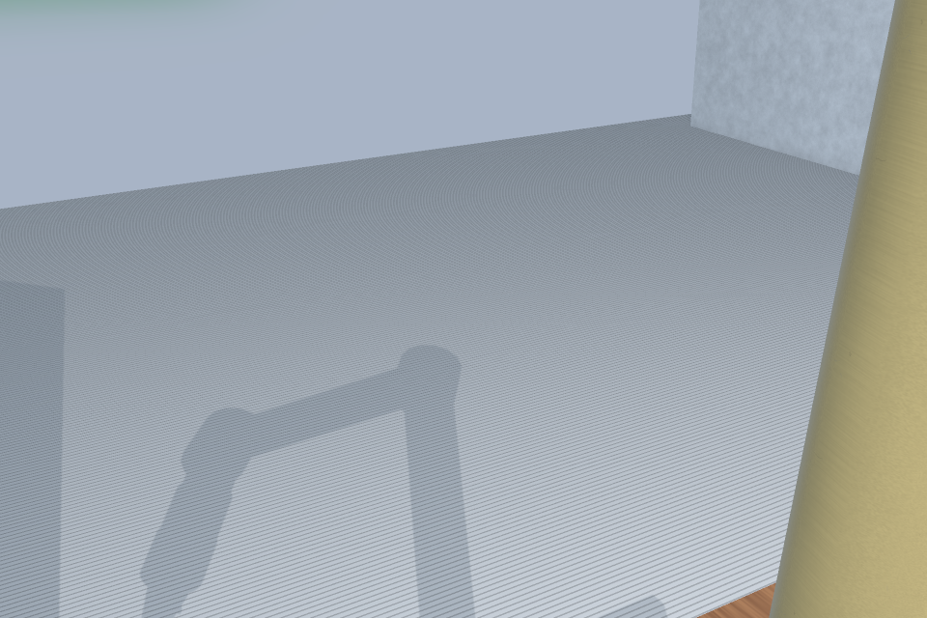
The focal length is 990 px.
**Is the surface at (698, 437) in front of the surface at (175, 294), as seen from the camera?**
yes

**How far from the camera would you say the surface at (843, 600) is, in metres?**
About 0.21 m from the camera.

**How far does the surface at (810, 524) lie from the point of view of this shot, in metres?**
Close to 0.22 m.

